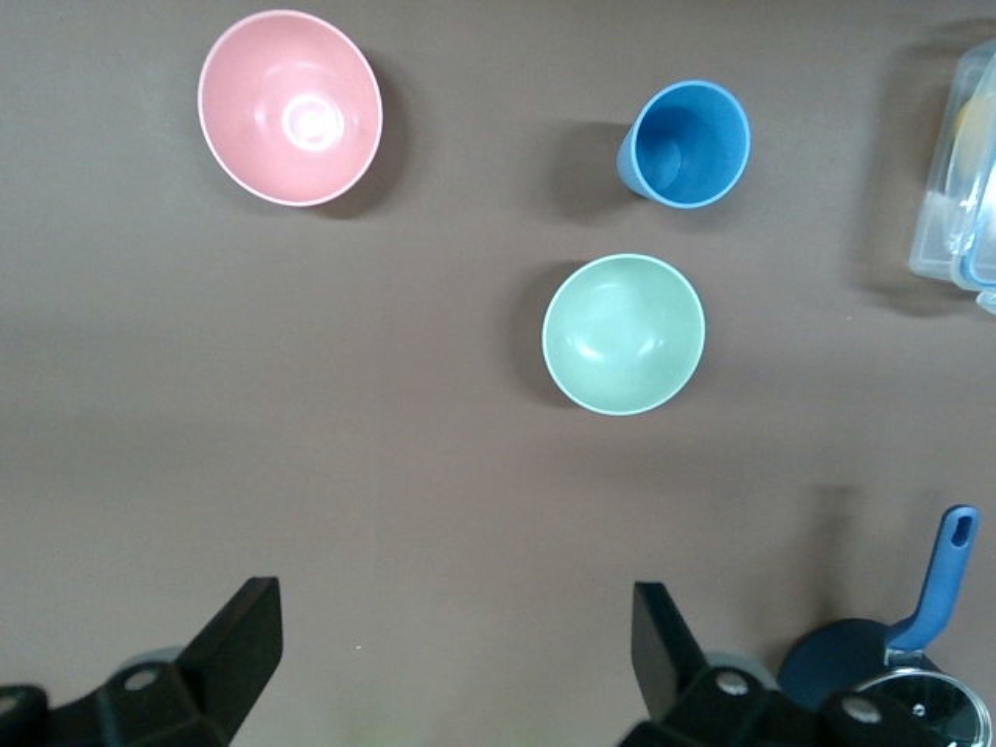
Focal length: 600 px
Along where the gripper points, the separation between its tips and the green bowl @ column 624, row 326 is 39 cm.
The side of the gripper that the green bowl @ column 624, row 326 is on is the right.
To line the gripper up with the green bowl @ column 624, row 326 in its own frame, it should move 13 cm to the right and 6 cm up.
